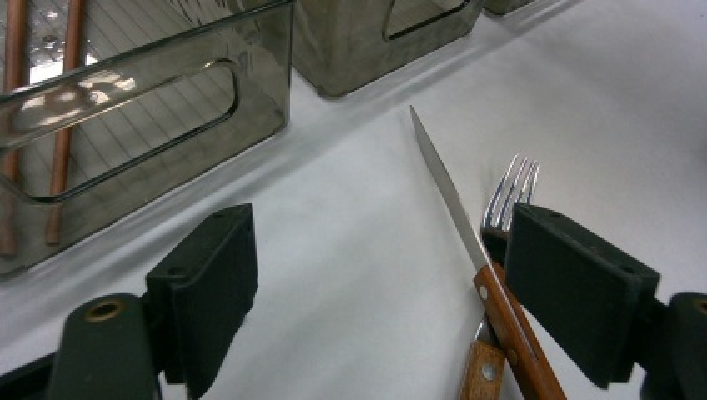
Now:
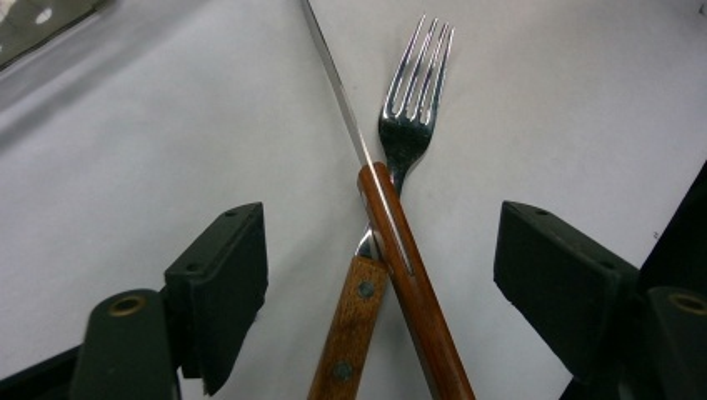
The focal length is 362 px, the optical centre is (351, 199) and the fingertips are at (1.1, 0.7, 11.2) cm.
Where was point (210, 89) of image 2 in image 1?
[351, 194]
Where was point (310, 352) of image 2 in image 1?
out of view
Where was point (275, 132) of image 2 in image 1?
[401, 232]
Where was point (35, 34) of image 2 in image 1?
[234, 146]
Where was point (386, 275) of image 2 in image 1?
[505, 360]
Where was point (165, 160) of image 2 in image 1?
[317, 247]
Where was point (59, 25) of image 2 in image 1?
[250, 143]
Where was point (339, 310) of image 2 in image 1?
[466, 389]
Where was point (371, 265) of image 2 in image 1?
[491, 350]
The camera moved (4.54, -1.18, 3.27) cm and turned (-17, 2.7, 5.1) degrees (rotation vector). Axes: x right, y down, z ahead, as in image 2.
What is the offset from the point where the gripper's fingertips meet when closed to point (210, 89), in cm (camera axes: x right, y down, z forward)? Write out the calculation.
In image 1: (351, 194)
Lens distortion: small
Corrected for the turn = (351, 194) rotated by (17, -2.7, -5.1) degrees = (328, 84)
Parallax in x = 328 - 210 = 118 px
Pixels from centre = 328 - 351 = -23 px
Depth = (focal length * move right - pixels from centre * move ahead) / parallax = (362 * 4.54 - (-23) * 3.27) / 118 = (1643.48 - (-75.21)) / 118 = 1718.69 / 118 = 14.6 cm
Right of the camera = (x - centre x) * depth / focal length = (210 - 351) * 14.6 / 362 = -5.7 cm
Down from the camera = (y - centre y) * depth / focal length = (89 - 199) * 14.6 / 362 = -4.4 cm
Offset = (right, down, depth) - fingertips = (-5.7, -4.4, 14.6) - (1.1, 0.7, 11.2) = (-6.8, -5.1, 3.4) cm
Would the fingertips close on that exact spot? no
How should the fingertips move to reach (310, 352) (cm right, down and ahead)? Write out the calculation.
In image 1: out of view, so can't triangulate
Estimated depth ~ 12.5 cm
Right of the camera = (x - centre x) * depth / focal length = (310 - 351) * 12.5 / 362 = -1.4 cm
Down from the camera = (y - centre y) * depth / focal length = (352 - 199) * 12.5 / 362 = 5.3 cm
Offset = (right, down, depth) - fingertips = (-1.4, 5.3, 12.5) - (1.1, 0.7, 11.2) = (-2.5, 4.6, 1.3) cm
Would the fingertips close on that exact spot? no
